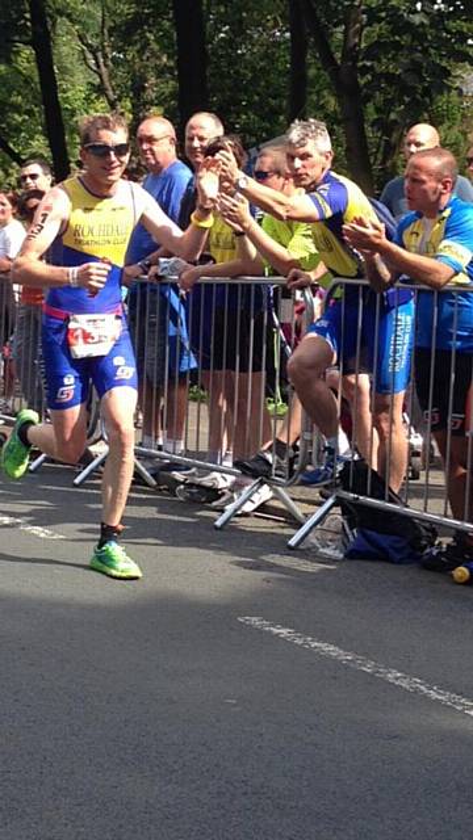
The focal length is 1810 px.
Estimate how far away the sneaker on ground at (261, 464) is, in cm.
1030.5
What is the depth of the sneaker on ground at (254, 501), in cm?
1047.7
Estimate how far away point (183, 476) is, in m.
11.672
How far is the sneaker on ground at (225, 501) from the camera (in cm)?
1095.3
